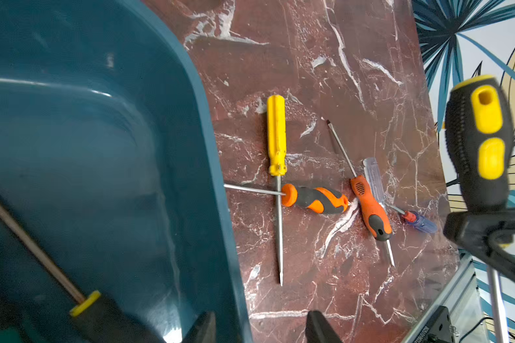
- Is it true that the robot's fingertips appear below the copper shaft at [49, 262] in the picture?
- Yes.
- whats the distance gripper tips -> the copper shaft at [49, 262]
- 10.7 centimetres.
